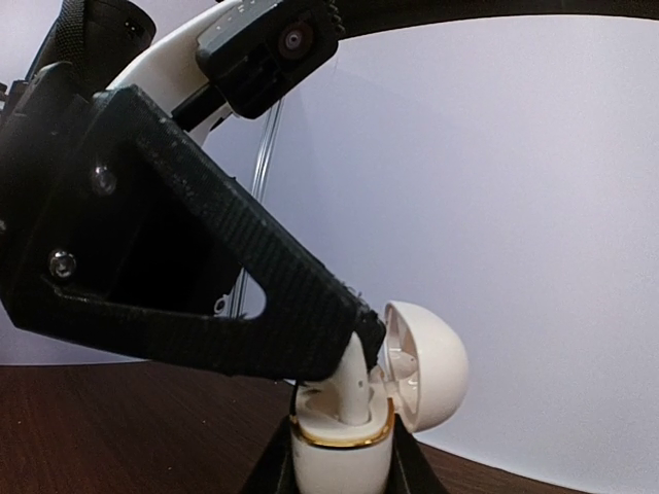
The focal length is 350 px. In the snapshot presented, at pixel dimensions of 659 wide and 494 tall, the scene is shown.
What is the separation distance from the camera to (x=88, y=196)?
6.7 centimetres

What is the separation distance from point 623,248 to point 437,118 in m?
0.462

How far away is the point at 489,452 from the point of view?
537mm

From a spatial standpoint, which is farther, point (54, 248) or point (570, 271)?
point (570, 271)

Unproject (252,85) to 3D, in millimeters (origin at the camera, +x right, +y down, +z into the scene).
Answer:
(-29, -56, 112)

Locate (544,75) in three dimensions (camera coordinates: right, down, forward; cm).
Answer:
(42.6, -34.2, 56.2)

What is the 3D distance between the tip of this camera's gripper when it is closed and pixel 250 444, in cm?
50.3

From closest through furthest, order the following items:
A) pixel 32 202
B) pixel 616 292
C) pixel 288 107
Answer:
pixel 32 202, pixel 616 292, pixel 288 107

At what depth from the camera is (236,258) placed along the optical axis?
61 mm

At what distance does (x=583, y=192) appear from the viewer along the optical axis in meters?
0.517

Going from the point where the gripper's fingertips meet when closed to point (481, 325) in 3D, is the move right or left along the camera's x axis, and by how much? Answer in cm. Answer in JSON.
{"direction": "right", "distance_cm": 27.1}

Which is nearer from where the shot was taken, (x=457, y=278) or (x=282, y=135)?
(x=457, y=278)

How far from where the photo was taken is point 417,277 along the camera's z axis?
0.688m

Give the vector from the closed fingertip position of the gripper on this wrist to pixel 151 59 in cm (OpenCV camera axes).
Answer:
(-6.5, -11.9, 0.7)

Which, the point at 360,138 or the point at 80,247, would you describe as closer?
the point at 80,247

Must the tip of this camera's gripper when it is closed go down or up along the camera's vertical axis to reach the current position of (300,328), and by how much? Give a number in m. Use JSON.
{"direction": "up", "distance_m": 0.040}

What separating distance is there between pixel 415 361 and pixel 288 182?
884 millimetres

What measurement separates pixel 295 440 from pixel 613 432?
676 mm

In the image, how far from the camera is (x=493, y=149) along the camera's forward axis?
0.623m

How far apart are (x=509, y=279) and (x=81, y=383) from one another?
0.819 meters

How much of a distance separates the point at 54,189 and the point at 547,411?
2.286 ft

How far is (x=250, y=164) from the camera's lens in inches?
37.39

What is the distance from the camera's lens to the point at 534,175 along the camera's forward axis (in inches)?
22.51

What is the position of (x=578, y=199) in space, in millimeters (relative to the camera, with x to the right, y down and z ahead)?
(440, -82, 521)

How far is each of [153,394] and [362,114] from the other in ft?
2.539

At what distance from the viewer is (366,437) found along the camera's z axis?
0.062m

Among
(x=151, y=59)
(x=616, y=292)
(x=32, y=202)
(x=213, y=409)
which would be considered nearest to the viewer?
(x=32, y=202)
